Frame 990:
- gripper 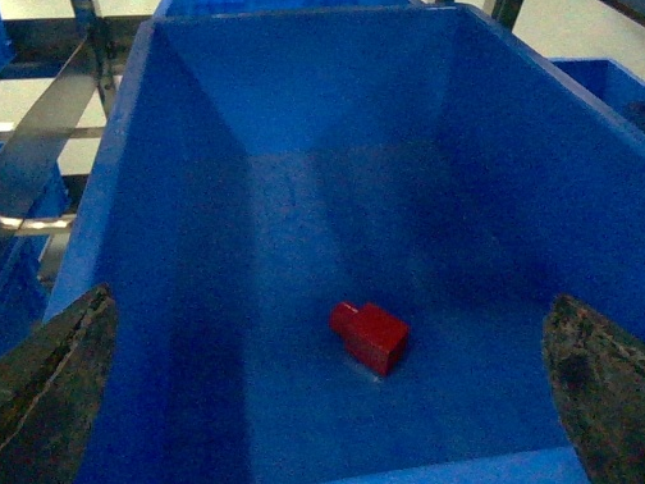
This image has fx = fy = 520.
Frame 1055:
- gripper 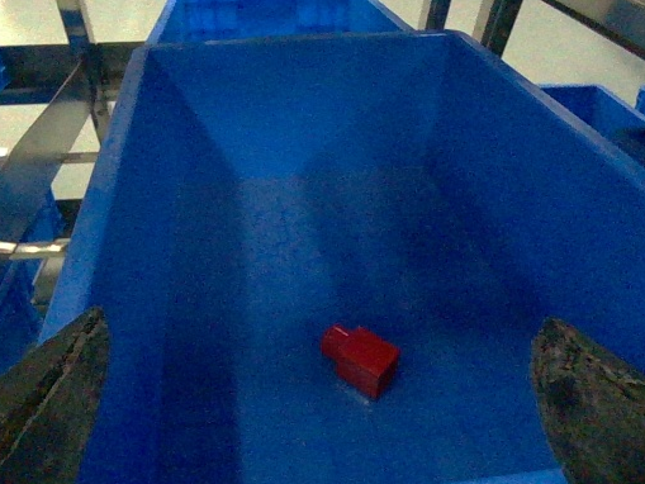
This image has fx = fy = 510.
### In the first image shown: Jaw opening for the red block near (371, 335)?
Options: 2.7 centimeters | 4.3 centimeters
4.3 centimeters

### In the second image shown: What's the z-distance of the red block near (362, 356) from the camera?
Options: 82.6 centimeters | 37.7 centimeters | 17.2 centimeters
37.7 centimeters

